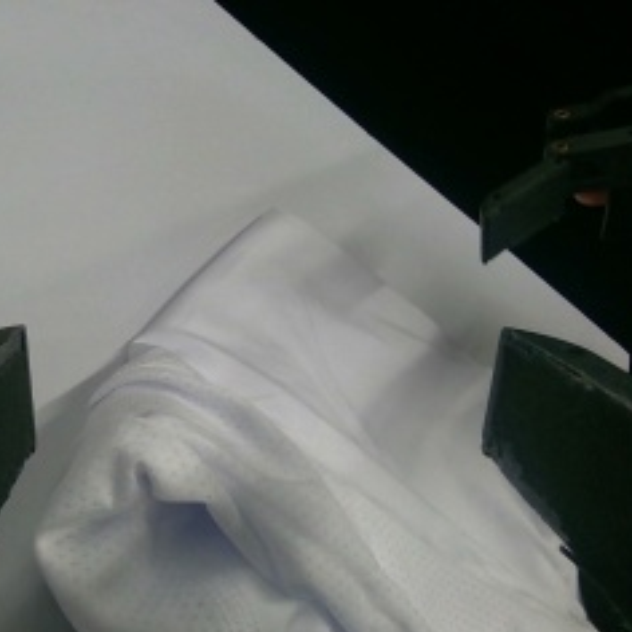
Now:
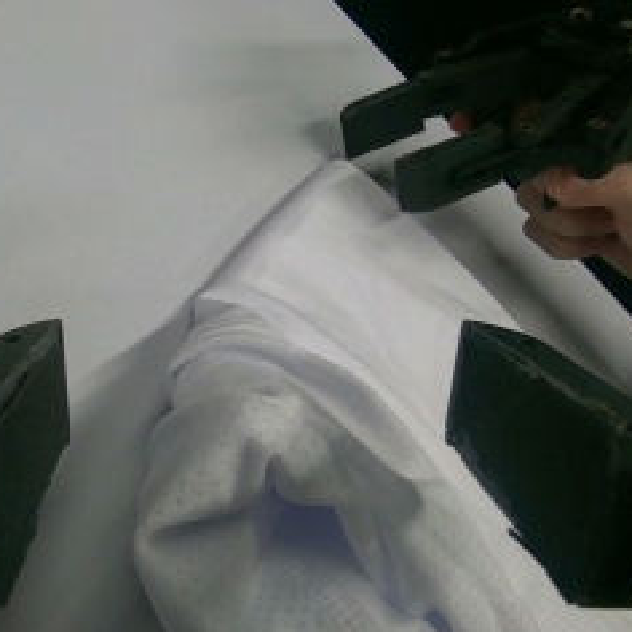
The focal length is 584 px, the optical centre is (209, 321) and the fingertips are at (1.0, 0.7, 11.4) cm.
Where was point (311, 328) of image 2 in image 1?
[234, 361]
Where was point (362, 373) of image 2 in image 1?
[280, 397]
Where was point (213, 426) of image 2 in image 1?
[95, 444]
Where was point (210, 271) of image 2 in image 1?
[147, 319]
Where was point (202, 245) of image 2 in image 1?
[139, 296]
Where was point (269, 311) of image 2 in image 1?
[191, 350]
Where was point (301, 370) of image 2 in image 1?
[196, 396]
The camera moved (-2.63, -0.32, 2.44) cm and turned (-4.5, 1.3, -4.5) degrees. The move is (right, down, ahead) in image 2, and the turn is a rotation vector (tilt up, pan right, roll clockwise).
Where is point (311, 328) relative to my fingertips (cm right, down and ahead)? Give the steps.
Match in image 1: (234, 361)
Lens distortion: small
With the camera's turn undone = (234, 361) rotated by (4.5, -1.3, 4.5) degrees = (219, 316)
Parallax in x = 219 - 311 = -92 px
Pixels from centre = 219 - 209 = 10 px
Depth = (focal length × move right - pixels from centre × move ahead) / parallax = (584 × (-2.63) - 10 × 2.44) / (-92) = (-1535.92 - 24.4) / (-92) = -1560.32 / (-92) = 17.0 cm
Right of the camera = (x - centre x) × depth / focal length = (311 - 209) × 17.0 / 584 = 3.0 cm
Down from the camera = (y - centre y) × depth / focal length = (328 - 321) × 17.0 / 584 = 0.2 cm
Offset = (right, down, depth) - fingertips = (3.0, 0.2, 17.0) - (1.0, 0.7, 11.4) = (2.0, -0.5, 5.6) cm
Between the fingers? no
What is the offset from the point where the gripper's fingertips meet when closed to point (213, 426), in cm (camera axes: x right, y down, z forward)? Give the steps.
Match in image 1: (95, 444)
Lens distortion: small
With the camera's turn undone = (95, 444) rotated by (4.5, -1.3, 4.5) degrees = (75, 388)
Parallax in x = 75 - 213 = -138 px
Pixels from centre = 75 - 209 = -134 px
Depth = (focal length × move right - pixels from centre × move ahead) / parallax = (584 × (-2.63) - (-134) × 2.44) / (-138) = (-1535.92 - (-326.96)) / (-138) = -1208.96 / (-138) = 8.8 cm
Right of the camera = (x - centre x) × depth / focal length = (213 - 209) × 8.8 / 584 = 0.1 cm
Down from the camera = (y - centre y) × depth / focal length = (426 - 321) × 8.8 / 584 = 1.6 cm
Offset = (right, down, depth) - fingertips = (0.1, 1.6, 8.8) - (1.0, 0.7, 11.4) = (-0.9, 0.9, -2.6) cm
Between the fingers? maybe
